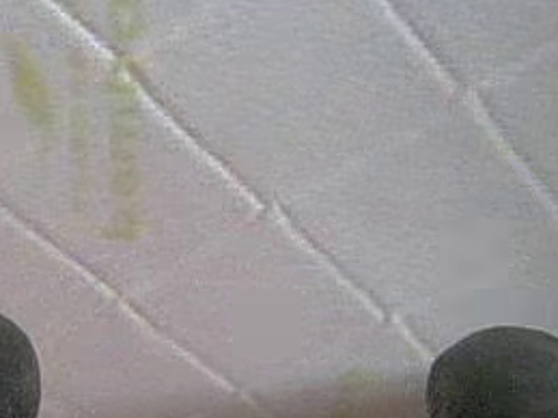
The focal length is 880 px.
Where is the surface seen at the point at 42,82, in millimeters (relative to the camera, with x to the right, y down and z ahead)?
(-114, -60, 420)

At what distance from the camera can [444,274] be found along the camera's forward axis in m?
0.51

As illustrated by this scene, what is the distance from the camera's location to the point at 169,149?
446 mm

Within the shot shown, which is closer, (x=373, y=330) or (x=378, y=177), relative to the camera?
(x=378, y=177)

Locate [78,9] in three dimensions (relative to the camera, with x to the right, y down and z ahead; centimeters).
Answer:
(-9.0, -8.8, 39.7)

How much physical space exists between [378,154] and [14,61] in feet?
0.60

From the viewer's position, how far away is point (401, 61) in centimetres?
41.7

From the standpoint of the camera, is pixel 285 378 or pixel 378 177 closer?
pixel 378 177

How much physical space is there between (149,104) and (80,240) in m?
0.10

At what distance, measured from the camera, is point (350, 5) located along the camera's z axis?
15.71 inches

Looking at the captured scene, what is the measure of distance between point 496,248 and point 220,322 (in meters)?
0.16

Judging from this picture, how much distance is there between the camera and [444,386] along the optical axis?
0.332 feet

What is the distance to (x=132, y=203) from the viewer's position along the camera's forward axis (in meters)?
0.47

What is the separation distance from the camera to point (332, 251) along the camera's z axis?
0.49m

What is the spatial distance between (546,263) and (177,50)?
23.9 cm

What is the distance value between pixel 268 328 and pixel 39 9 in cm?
23.6

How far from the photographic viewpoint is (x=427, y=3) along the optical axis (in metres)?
0.40

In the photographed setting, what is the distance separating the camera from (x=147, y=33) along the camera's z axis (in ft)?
1.33

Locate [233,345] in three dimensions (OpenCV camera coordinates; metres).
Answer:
(-0.029, 0.086, 0.545)

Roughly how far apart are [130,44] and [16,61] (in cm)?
5.6
